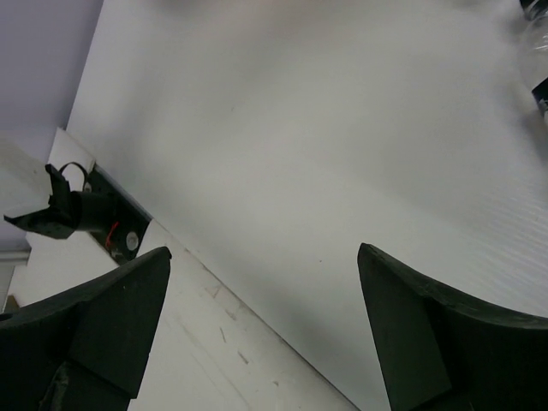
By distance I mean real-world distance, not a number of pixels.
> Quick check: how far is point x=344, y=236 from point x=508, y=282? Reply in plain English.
I'd say 13.1 cm.
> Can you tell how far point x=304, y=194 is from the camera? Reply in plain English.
Looks like 34.5 cm.
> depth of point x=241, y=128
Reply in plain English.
Point x=241, y=128 sits about 40.1 cm away.
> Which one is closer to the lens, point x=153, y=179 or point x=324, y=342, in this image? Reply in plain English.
Should be point x=324, y=342.
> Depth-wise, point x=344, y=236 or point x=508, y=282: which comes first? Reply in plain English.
Should be point x=508, y=282.
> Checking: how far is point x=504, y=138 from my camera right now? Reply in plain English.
Its depth is about 24.8 cm.
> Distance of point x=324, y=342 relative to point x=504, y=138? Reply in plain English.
Straight line: 22.9 cm.
